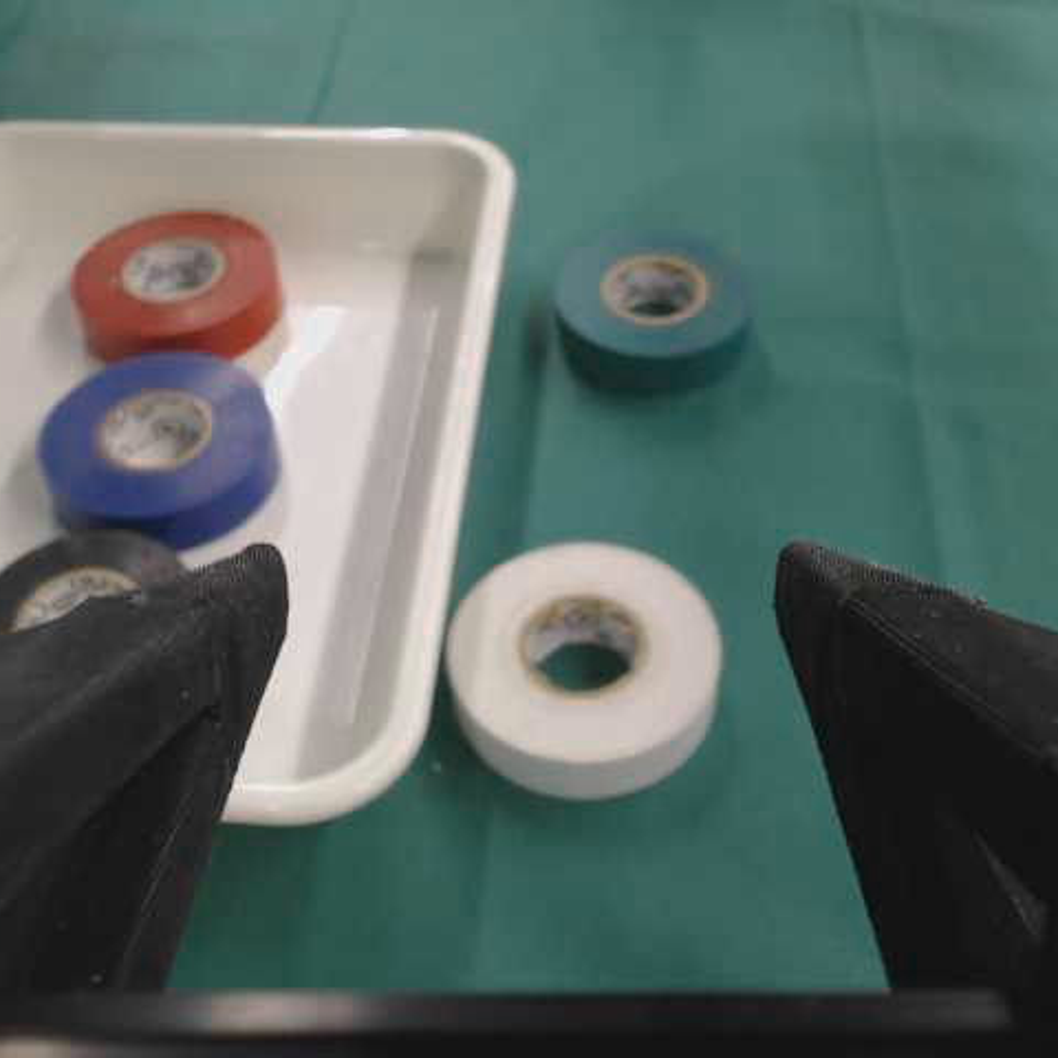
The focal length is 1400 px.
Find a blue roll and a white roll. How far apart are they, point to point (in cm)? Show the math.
Blue roll: pixel (159, 450), depth ≈ 46.1 cm
White roll: pixel (609, 739), depth ≈ 36.9 cm
Difference in the image plane ≈ 16.3 cm
Depth difference = 46.1 − 36.9 = 9.2 cm
Distance = √(difference in the image plane² + depth difference²) = √(16.3² + 9.2²) = 18.7 cm
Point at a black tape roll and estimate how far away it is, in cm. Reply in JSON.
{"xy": [47, 583], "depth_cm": 41.1}
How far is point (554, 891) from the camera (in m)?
0.362
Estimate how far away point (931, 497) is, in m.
0.449
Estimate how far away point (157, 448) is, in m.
0.463
